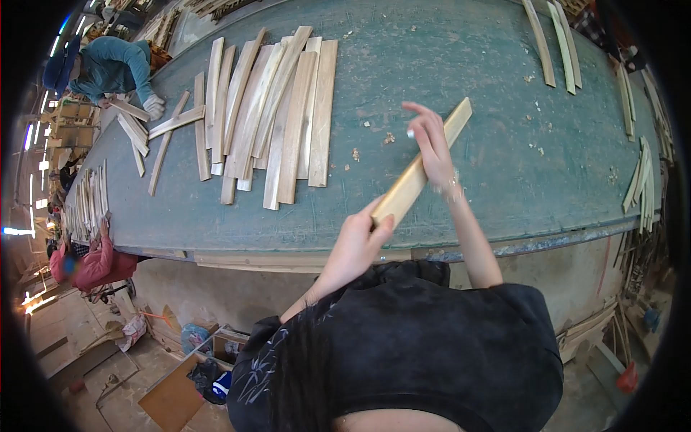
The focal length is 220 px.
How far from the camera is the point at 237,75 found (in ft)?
1.708

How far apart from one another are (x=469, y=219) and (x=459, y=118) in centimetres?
23.2

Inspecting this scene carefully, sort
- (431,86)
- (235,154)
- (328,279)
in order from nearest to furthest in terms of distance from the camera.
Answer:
(328,279) → (431,86) → (235,154)

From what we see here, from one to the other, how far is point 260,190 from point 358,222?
406 mm

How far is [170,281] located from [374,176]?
2.394 meters

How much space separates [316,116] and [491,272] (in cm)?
50.7

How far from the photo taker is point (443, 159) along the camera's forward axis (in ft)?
0.932

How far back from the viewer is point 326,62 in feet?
1.568

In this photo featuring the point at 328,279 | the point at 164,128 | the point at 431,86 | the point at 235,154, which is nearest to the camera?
the point at 328,279

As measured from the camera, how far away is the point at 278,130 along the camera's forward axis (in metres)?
0.526

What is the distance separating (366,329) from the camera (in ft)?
0.626

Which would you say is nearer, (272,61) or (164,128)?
(272,61)

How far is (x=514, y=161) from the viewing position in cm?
43.7

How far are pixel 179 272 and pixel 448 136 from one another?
2.275 meters

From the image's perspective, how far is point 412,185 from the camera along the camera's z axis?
0.305 m

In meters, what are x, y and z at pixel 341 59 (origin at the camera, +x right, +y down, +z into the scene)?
(-0.011, -0.420, 0.479)

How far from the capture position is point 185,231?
64.4cm

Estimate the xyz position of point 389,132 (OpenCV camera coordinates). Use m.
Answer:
(0.106, -0.204, 0.491)

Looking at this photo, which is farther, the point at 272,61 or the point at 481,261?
the point at 272,61

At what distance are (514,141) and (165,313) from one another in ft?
11.125

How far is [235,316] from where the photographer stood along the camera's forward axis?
5.362ft

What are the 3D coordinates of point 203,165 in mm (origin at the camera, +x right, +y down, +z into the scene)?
(-459, -170, 594)

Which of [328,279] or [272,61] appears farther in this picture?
[272,61]
